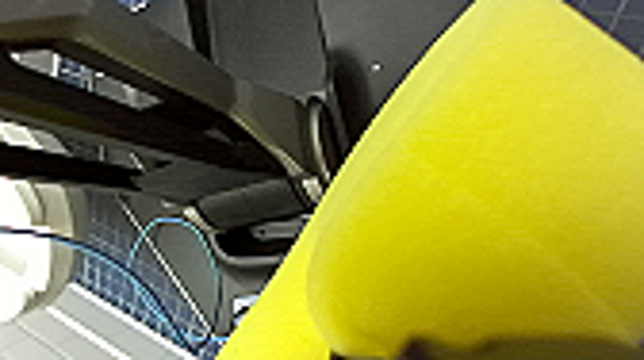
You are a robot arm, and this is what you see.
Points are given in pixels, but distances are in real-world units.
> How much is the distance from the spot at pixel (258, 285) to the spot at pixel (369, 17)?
0.364 m
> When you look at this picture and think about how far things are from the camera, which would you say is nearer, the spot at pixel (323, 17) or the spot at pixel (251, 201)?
The spot at pixel (251, 201)
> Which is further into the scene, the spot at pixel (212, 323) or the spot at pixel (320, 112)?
The spot at pixel (212, 323)
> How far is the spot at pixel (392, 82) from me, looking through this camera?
0.376 m
